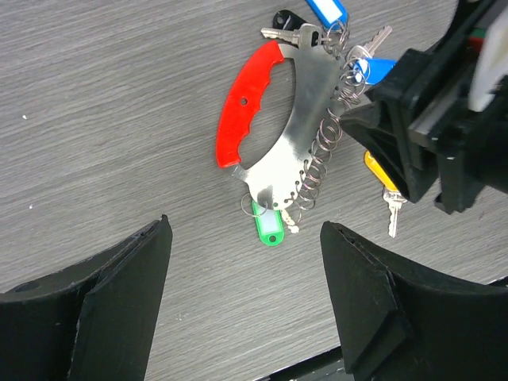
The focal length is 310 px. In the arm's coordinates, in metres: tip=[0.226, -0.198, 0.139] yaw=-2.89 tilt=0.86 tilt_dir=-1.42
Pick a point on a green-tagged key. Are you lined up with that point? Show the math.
Green-tagged key: at (268, 220)
Where the gripper would land if lowered straight down: (232, 210)
Offset right in the picture: about 0.032 m
Offset up in the picture: about -0.009 m
Picture right, in the arm's axes = (cos(yaw), sin(yaw)) = (cos(-2.89), sin(-2.89)) = (-0.969, -0.249)
Picture up, in the arm's axes = (-sin(yaw), cos(yaw)) = (0.249, -0.969)
Move = offset right * picture right + offset up * picture up = 0.032 * (-0.969, -0.249) + (-0.009) * (0.249, -0.969) = (-0.033, 0.001) m
New position = tip + move = (0.226, -0.198) + (-0.033, 0.001) = (0.193, -0.197) m
Length of the move = sqrt((-0.033)^2 + 0.001^2) = 0.033 m
Lined up (within 0.02 m)? 0.033 >= 0.02, so no
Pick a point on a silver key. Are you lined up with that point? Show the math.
Silver key: at (394, 198)
Where the gripper would land if lowered straight down: (232, 210)
Offset right in the picture: about 0.150 m
Offset up in the picture: about 0.009 m
Picture right, in the arm's axes = (cos(yaw), sin(yaw)) = (cos(-2.89), sin(-2.89)) = (-0.969, -0.249)
Picture up, in the arm's axes = (-sin(yaw), cos(yaw)) = (0.249, -0.969)
Move = offset right * picture right + offset up * picture up = 0.150 * (-0.969, -0.249) + 0.009 * (0.249, -0.969) = (-0.143, -0.046) m
New position = tip + move = (0.226, -0.198) + (-0.143, -0.046) = (0.083, -0.244) m
Length of the move = sqrt((-0.143)^2 + (-0.046)^2) = 0.150 m
Lined up (within 0.02 m)? 0.150 >= 0.02, so no
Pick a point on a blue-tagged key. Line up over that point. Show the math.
Blue-tagged key: at (330, 11)
Where the gripper would land if lowered straight down: (232, 210)
Offset right in the picture: about 0.085 m
Offset up in the picture: about 0.173 m
Picture right, in the arm's axes = (cos(yaw), sin(yaw)) = (cos(-2.89), sin(-2.89)) = (-0.969, -0.249)
Picture up, in the arm's axes = (-sin(yaw), cos(yaw)) = (0.249, -0.969)
Move = offset right * picture right + offset up * picture up = 0.085 * (-0.969, -0.249) + 0.173 * (0.249, -0.969) = (-0.039, -0.189) m
New position = tip + move = (0.226, -0.198) + (-0.039, -0.189) = (0.187, -0.387) m
Length of the move = sqrt((-0.039)^2 + (-0.189)^2) = 0.193 m
Lined up before the move (within 0.02 m)? 0.193 >= 0.02, so no
